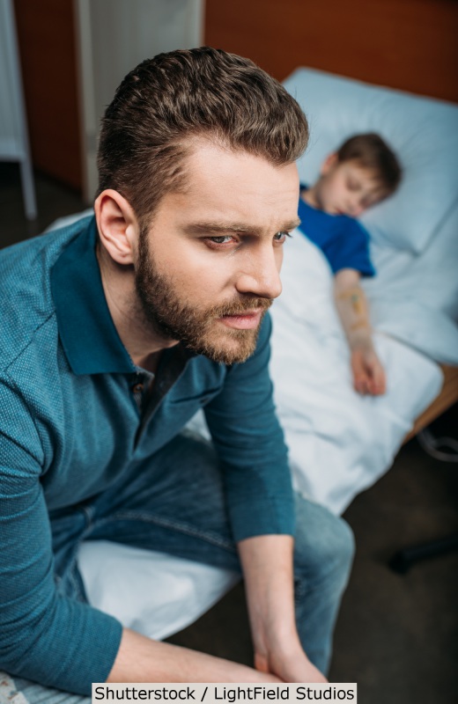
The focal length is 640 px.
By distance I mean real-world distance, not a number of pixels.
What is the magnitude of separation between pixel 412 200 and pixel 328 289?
0.49 meters

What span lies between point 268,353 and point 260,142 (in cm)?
45

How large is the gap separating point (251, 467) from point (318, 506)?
19 cm

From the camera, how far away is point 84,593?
1080 mm

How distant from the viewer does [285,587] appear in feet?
3.54

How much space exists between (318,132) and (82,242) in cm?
138

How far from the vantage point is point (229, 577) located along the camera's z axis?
3.91ft

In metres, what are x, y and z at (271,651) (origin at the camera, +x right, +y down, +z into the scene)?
(0.07, 0.49, 1.04)

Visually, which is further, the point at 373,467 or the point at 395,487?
the point at 395,487

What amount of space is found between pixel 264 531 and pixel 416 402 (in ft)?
1.91

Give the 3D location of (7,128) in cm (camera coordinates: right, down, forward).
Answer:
(-100, -101, 289)

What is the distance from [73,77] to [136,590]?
2.65m

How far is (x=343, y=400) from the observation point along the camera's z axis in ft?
4.60

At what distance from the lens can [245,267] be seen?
80cm

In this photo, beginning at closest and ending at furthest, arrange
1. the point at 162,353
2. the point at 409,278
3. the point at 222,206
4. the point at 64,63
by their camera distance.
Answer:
the point at 222,206
the point at 162,353
the point at 409,278
the point at 64,63

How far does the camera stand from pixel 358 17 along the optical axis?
222cm

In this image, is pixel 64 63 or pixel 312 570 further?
pixel 64 63

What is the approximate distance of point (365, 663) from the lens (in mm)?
1485

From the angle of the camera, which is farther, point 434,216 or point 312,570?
point 434,216

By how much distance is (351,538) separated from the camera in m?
1.23

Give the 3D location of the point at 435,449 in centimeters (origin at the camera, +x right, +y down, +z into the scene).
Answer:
(68, 32, 210)

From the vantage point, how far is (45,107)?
10.9ft

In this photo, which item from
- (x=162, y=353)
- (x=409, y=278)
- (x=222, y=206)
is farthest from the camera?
(x=409, y=278)
